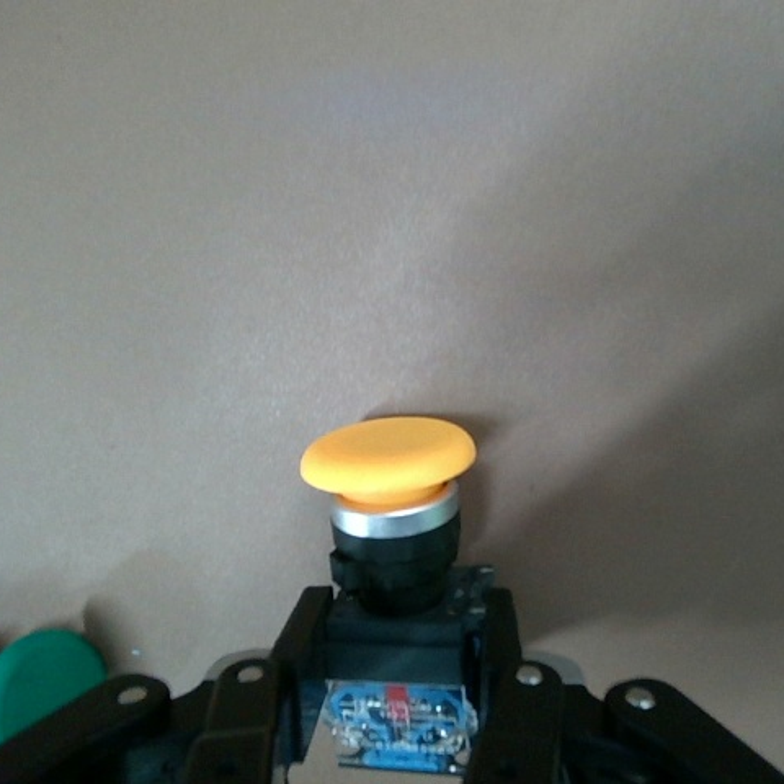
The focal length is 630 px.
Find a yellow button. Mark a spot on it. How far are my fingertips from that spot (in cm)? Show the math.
Where the fingertips would meet: pixel (410, 624), depth ≈ 16.4 cm
Yellow button: pixel (394, 461), depth ≈ 13.3 cm
Ahead = object depth - fingertip depth = 13.3 - 16.4 = -3.1 cm
Right of the fingertips ≈ -0.1 cm
Down from the fingertips ≈ -4.6 cm
Total distance = √(ahead² + right² + down²) = √((-3.1)² + (-0.1)² + (-4.6)²) = 5.5 cm
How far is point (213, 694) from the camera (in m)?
0.112
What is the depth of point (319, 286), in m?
0.159
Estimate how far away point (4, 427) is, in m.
0.183
